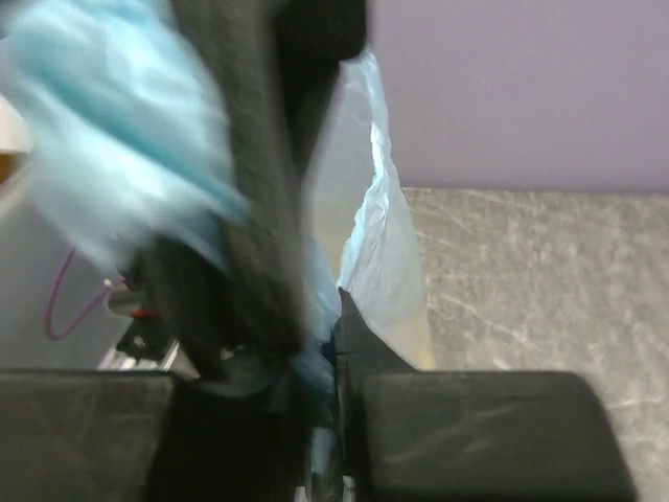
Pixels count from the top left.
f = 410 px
1. What distance is the surface at <485, 359> from the camera at? A rough figure will do.
About 0.46 m.
2. Does the surface at <532, 266> fall at a range of less than 0.27 m from the camera? (Y/N)
N.
3. The surface at <239, 470> is how far from the camera? A rough figure will do.
About 0.06 m.
4. Need to know how much deeper the surface at <451, 118> is than the surface at <500, 40>. A rough figure will do.
About 0.08 m.
5. what is distance of the surface at <548, 98> to the camera
A rough figure will do.
About 0.57 m.
6. In this photo, does the surface at <567, 112> lie less than 0.35 m from the point the shot was taken from? (Y/N)
N.
